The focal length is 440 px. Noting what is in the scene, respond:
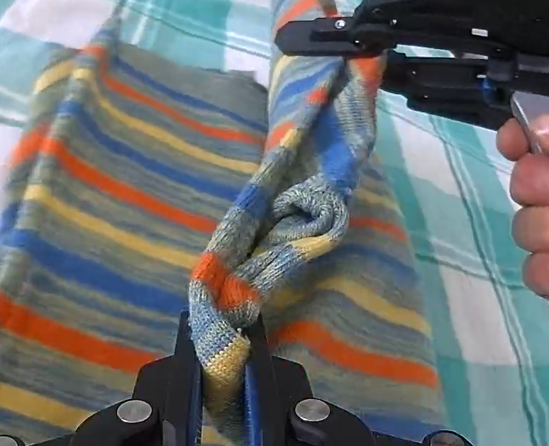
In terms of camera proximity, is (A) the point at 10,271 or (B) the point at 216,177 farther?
(B) the point at 216,177

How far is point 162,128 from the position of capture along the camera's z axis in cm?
24.5

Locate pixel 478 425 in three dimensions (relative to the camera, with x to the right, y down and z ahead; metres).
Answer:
(0.136, 0.130, 0.240)

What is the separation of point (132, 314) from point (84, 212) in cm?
5.2

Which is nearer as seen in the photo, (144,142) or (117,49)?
(144,142)

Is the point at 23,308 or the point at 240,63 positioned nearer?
the point at 23,308

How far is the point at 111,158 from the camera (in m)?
0.21

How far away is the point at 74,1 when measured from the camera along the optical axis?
0.29 m

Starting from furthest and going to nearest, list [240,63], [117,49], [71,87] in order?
[240,63]
[117,49]
[71,87]

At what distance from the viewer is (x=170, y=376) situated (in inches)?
3.41

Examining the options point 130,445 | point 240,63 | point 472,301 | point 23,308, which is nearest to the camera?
point 130,445

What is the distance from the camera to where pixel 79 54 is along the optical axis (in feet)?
0.81

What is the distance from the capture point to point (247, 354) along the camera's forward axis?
9.6 centimetres

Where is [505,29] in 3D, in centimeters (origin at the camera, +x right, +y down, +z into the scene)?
(8.0, -6.4, 12.3)

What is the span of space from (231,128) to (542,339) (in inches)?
13.04

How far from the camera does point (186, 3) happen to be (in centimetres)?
36.4

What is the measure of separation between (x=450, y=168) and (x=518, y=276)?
0.13 metres

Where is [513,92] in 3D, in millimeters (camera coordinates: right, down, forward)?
(92, -48, 143)

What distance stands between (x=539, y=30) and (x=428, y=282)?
0.678 feet

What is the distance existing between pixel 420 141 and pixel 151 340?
35.6 cm

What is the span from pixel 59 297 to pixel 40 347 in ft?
0.07

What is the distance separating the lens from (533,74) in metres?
0.13

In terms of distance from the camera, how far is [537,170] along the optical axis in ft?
0.44
